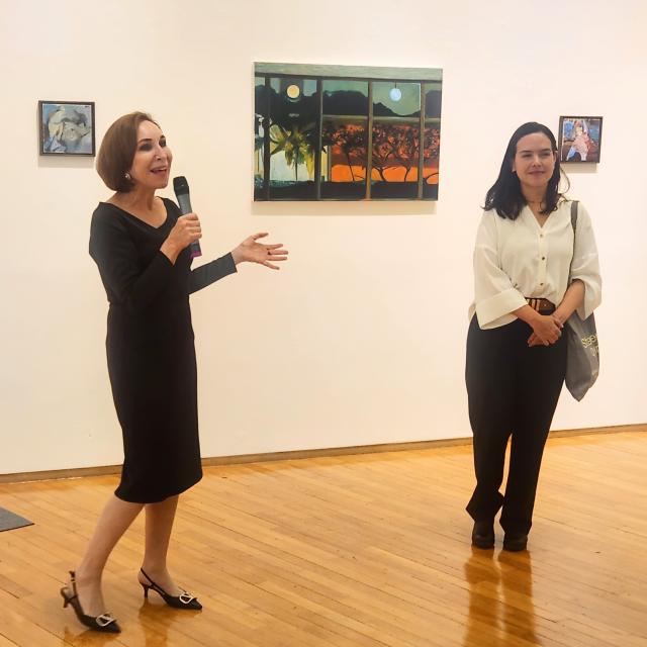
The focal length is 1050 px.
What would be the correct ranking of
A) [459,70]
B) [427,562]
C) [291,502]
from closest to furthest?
[427,562] < [291,502] < [459,70]

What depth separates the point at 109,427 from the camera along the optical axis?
5.36m

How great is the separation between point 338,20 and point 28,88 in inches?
65.0

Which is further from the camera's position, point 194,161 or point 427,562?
point 194,161

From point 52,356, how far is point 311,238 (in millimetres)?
1489

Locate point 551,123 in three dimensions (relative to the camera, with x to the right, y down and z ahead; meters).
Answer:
(1.32, -1.16, 6.10)

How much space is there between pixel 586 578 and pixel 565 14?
346 centimetres

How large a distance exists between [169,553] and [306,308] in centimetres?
189

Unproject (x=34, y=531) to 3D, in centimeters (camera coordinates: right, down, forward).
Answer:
(-122, 87, 443)

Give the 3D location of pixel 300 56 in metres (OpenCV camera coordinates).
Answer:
(-0.12, -1.40, 5.50)

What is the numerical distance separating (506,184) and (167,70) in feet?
6.42

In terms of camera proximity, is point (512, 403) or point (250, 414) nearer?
point (512, 403)

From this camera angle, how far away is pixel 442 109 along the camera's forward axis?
229 inches

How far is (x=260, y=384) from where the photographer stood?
5.65m

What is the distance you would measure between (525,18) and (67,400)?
3295 millimetres

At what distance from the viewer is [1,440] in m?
5.18

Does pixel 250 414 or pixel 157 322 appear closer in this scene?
pixel 157 322

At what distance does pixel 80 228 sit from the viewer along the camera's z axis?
17.1ft

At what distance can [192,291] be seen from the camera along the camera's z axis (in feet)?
11.7

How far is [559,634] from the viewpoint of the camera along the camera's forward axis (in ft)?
11.3

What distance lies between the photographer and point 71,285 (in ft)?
17.1

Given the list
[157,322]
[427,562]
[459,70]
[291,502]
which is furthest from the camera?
[459,70]

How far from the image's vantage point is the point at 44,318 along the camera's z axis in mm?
5195
